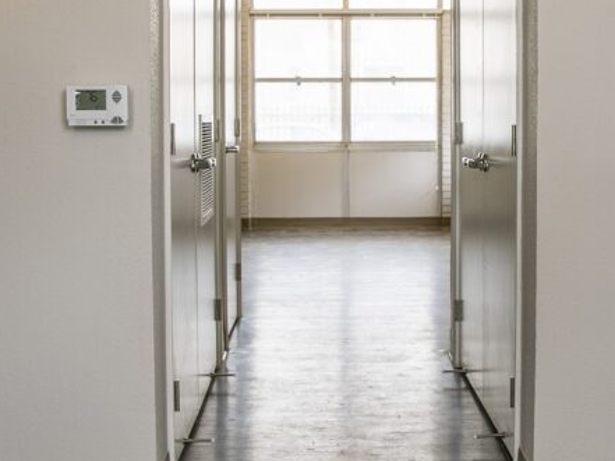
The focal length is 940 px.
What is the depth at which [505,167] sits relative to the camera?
301 cm

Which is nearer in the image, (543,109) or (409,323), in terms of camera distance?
(543,109)

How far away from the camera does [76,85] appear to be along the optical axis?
8.55 ft

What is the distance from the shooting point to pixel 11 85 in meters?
2.63

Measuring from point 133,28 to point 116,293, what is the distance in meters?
0.73

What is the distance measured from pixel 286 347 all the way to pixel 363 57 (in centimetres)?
577

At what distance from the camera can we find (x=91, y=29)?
2600mm

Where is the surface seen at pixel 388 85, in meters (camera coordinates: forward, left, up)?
(9.84, -0.86, 1.54)

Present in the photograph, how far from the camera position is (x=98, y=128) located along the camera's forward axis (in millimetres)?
2614

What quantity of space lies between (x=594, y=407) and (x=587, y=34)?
1056 millimetres

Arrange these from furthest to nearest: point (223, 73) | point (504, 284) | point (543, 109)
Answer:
1. point (223, 73)
2. point (504, 284)
3. point (543, 109)

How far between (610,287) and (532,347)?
0.28 metres

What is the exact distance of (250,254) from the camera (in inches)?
310

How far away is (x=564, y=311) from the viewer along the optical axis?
262cm

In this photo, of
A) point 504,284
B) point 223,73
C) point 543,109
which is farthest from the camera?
point 223,73

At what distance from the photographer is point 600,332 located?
2.63 meters

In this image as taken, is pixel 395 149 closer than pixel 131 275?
No

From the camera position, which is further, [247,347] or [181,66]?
[247,347]

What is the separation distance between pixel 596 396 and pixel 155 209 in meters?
1.35

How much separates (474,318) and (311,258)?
3.81 meters

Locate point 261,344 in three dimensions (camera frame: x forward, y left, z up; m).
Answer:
(4.73, 0.22, -0.56)

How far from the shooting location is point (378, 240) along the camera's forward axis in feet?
28.1

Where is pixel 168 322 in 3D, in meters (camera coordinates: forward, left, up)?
(2.80, 0.40, -0.26)
